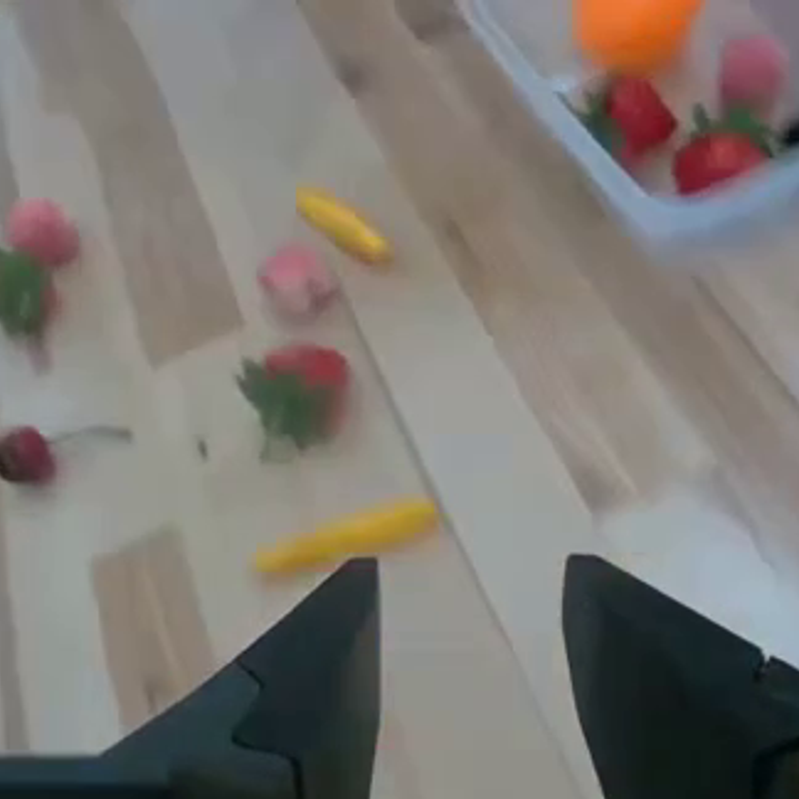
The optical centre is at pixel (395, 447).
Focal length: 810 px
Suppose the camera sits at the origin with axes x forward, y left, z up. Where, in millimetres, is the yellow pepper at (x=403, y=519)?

(276, -2, -24)

